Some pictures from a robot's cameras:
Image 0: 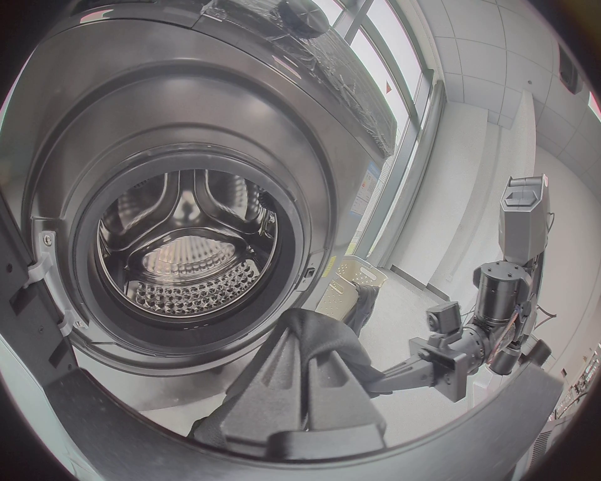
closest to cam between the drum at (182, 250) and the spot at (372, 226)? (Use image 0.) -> It's the drum at (182, 250).
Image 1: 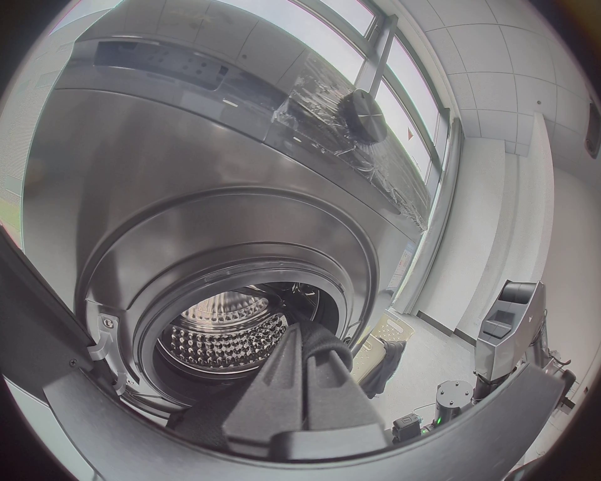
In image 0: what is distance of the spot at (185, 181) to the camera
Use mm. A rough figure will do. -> I'd say 328 mm.
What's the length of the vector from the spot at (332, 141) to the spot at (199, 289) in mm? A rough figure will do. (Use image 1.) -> I'd say 173 mm.
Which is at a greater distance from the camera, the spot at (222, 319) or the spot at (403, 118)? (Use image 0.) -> I'd go with the spot at (403, 118).
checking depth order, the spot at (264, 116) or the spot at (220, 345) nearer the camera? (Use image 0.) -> The nearer one is the spot at (264, 116).
